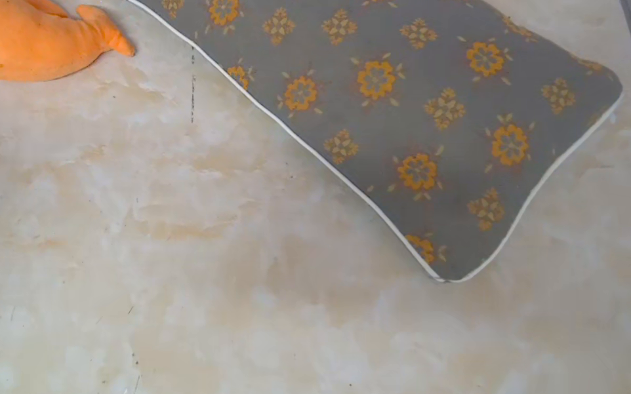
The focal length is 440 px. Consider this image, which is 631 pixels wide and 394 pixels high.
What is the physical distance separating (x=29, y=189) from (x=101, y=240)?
0.235 ft

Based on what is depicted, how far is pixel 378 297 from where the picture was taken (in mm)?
306

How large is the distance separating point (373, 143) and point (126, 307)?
0.631 ft

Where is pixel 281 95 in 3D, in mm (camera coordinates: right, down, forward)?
(-26, -68, 321)

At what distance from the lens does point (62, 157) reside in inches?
12.20

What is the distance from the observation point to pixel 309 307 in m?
0.30

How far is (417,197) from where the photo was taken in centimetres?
29.9

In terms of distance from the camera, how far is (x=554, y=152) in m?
0.32

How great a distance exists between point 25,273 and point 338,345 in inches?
8.58

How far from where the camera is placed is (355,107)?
30.5cm

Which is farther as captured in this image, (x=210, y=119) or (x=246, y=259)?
(x=210, y=119)

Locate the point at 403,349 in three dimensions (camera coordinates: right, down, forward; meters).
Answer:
(0.051, 0.089, 0.296)

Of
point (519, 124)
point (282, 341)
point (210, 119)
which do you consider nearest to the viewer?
point (282, 341)

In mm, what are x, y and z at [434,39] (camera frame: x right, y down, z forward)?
(73, -96, 312)

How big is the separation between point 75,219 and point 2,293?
6.7 cm

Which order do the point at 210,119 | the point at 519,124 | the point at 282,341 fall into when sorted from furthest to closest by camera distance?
the point at 210,119, the point at 519,124, the point at 282,341

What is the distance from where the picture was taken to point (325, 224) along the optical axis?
320 mm

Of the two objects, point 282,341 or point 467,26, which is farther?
point 467,26

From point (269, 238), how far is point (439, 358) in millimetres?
126

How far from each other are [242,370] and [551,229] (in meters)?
0.23

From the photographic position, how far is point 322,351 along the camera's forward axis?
287mm

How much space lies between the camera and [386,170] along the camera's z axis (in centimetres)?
30.2

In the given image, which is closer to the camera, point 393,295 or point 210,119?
point 393,295
